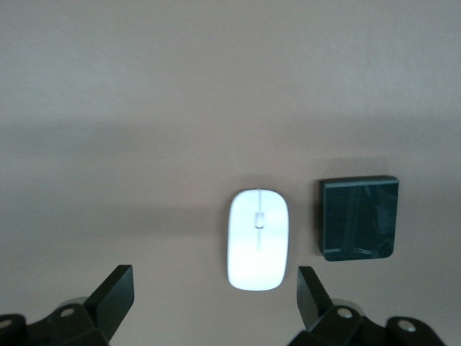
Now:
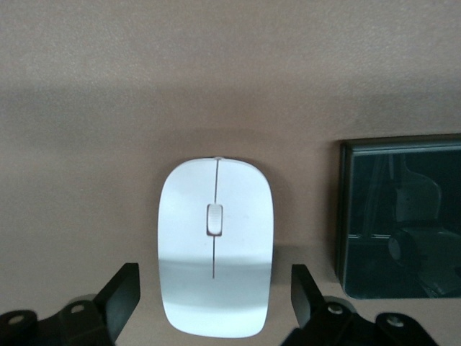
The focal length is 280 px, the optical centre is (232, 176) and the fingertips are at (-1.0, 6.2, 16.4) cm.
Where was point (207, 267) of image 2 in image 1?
[254, 246]
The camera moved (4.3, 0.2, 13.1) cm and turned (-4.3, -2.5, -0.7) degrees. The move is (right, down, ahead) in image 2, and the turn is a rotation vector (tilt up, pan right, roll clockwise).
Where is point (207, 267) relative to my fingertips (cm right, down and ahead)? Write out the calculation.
Match in image 1: (254, 246)
Lens distortion: small
Corrected for the turn = (254, 246) rotated by (4.3, 2.5, 0.7) degrees = (265, 225)
Parallax in x = 265 - 207 = 58 px
Pixels from centre = 265 - 232 = 33 px
Depth = (focal length * move right - pixels from centre * move ahead) / parallax = (280 * 4.3 - 33 * 13.1) / 58 = (1204 - 432.3) / 58 = 771.7 / 58 = 13.3 cm
Right of the camera = (x - centre x) * depth / focal length = (207 - 232) * 13.3 / 280 = -1.2 cm
Down from the camera = (y - centre y) * depth / focal length = (267 - 176) * 13.3 / 280 = 4.3 cm
Offset = (right, down, depth) - fingertips = (-1.2, 4.3, 13.3) - (-1.0, 6.2, 16.4) = (-0.2, -1.9, -3.1) cm
Between the fingers? no
